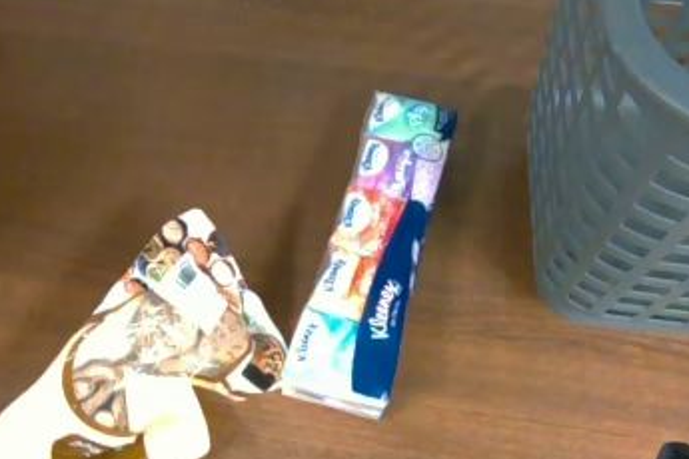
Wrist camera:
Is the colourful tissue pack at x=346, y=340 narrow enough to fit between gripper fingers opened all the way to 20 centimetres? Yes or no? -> yes
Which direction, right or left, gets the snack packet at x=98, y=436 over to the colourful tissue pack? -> right
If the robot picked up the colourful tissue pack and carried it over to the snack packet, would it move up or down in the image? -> down
